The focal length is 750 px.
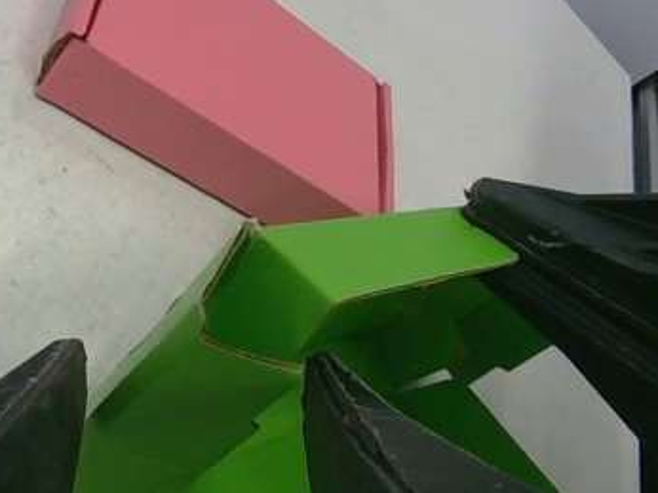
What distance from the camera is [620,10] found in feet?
2.284

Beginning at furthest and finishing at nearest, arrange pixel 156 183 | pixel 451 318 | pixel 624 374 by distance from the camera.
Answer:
pixel 451 318 → pixel 156 183 → pixel 624 374

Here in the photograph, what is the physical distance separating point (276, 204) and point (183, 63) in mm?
56

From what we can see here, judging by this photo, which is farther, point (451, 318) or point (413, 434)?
point (451, 318)

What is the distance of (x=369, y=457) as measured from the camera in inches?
3.54

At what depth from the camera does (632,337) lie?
6.92 inches

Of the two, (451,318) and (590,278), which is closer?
(590,278)

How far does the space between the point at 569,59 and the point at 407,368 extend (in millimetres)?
395

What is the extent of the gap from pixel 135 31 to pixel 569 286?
0.142 metres

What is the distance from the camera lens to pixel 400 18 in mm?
419

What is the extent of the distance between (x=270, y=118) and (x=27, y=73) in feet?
0.259

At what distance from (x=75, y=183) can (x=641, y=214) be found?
0.153m

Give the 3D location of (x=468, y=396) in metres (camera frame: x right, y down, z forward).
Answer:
(0.048, 0.052, 0.268)

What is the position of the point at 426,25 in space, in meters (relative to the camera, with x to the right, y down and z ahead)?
(0.053, -0.124, 0.438)

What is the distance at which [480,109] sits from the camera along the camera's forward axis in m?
0.435

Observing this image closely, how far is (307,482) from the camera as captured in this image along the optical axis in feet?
0.719

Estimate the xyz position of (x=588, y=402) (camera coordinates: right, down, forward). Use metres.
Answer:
(0.120, 0.073, 0.368)

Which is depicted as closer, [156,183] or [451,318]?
[156,183]

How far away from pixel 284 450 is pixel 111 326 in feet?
0.207

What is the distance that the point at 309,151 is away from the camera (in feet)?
0.842

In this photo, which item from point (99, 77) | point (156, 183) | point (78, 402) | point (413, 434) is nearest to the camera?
point (413, 434)

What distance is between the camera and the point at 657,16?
692mm

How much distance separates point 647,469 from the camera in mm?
379
